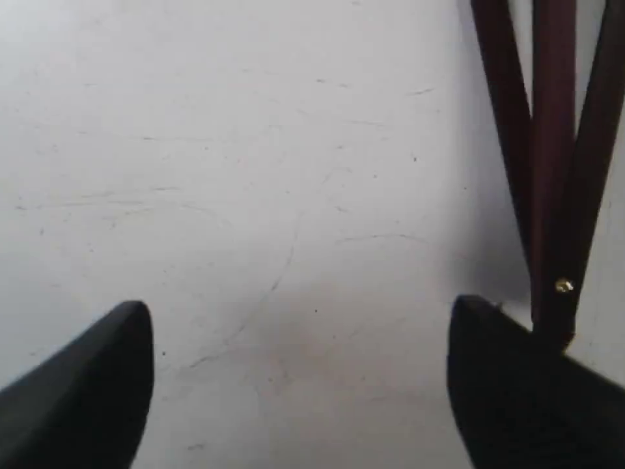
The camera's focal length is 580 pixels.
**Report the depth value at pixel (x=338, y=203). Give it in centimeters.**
18.8

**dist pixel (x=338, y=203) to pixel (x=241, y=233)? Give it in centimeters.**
3.3

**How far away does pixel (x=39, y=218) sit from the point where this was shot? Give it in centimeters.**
16.4

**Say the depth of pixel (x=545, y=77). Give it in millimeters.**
190

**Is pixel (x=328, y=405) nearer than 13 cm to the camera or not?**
no

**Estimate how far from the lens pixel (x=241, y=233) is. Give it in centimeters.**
18.2

